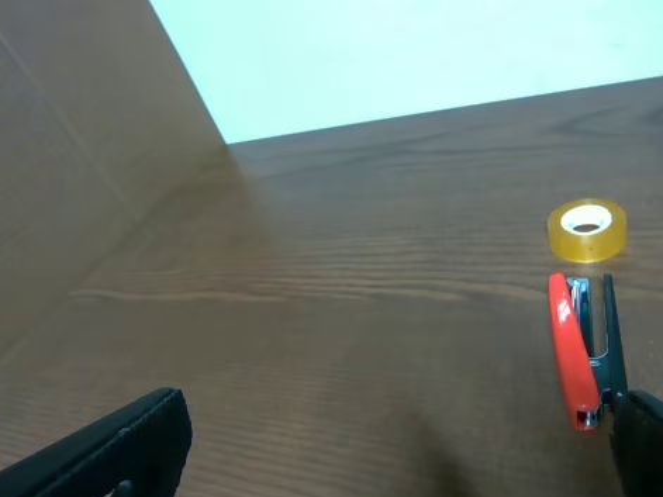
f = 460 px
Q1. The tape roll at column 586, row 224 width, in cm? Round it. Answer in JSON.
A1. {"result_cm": 5}

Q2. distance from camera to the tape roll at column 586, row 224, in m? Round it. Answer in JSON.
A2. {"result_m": 0.34}

